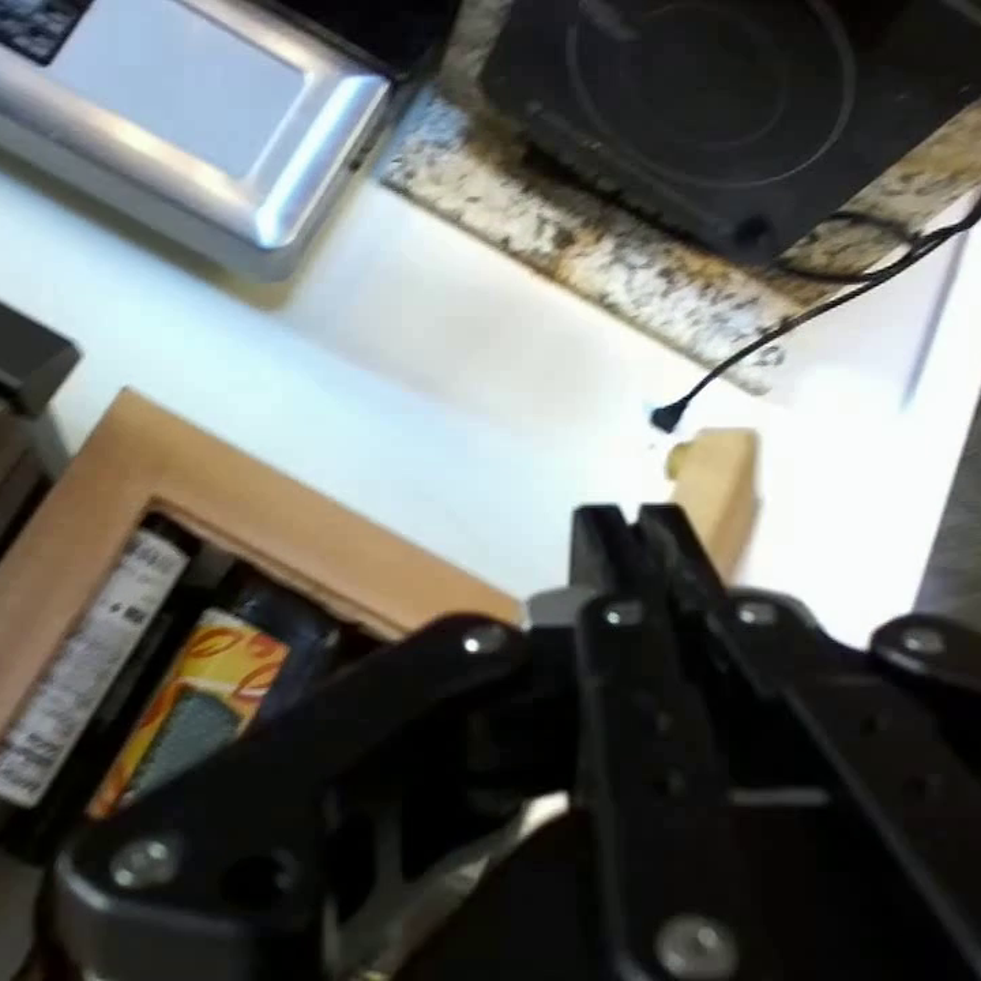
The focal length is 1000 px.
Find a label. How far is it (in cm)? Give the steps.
Pixel: (37, 744)
Endpoints: (3, 797), (164, 540)
Apparent span = sqrt((164 - 3)^2 + (797 - 540)^2) = 303 px
Real span ≈ 14.5 cm
Distance = focal length * real span / apparent span = 1000 * 14.5 / 303 = 47.9 cm
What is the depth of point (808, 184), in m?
0.764
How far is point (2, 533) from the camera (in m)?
0.471
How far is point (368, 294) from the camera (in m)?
0.894
